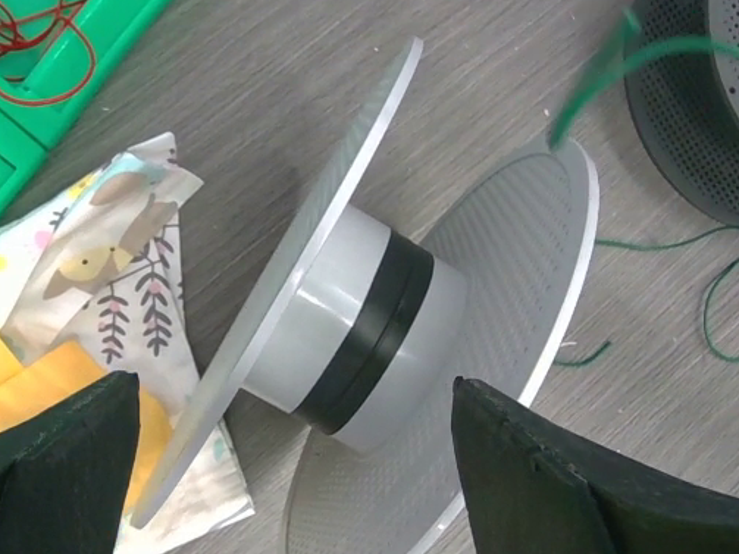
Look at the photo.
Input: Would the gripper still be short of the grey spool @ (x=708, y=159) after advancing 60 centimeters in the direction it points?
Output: nope
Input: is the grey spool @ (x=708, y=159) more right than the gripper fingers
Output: yep
